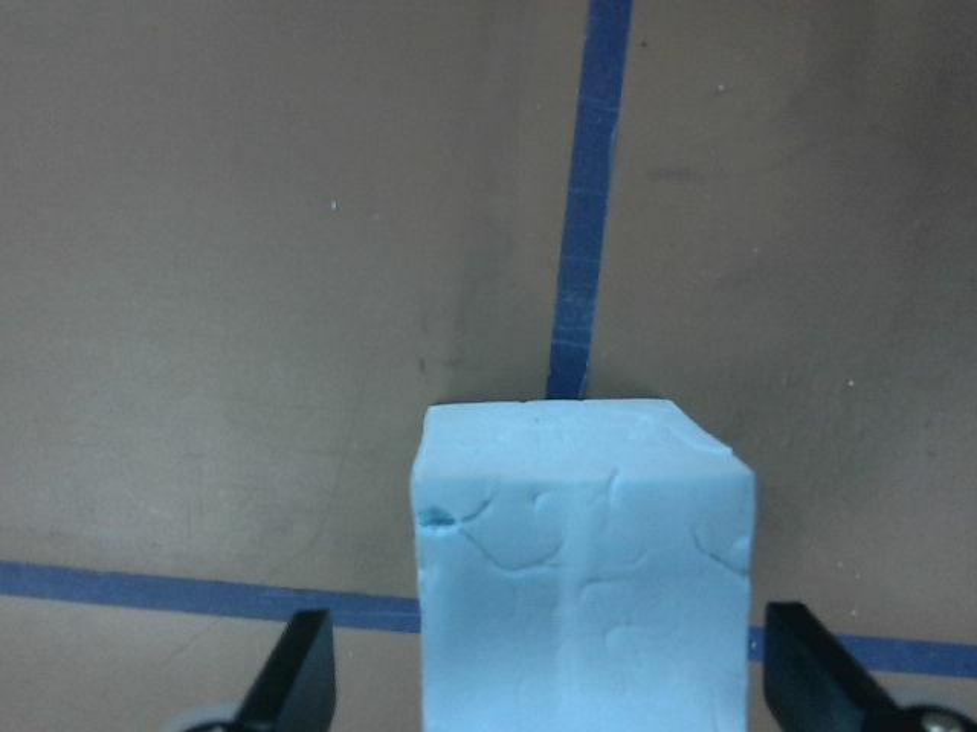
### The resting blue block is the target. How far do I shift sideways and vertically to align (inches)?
right 0.2, then up 1.4

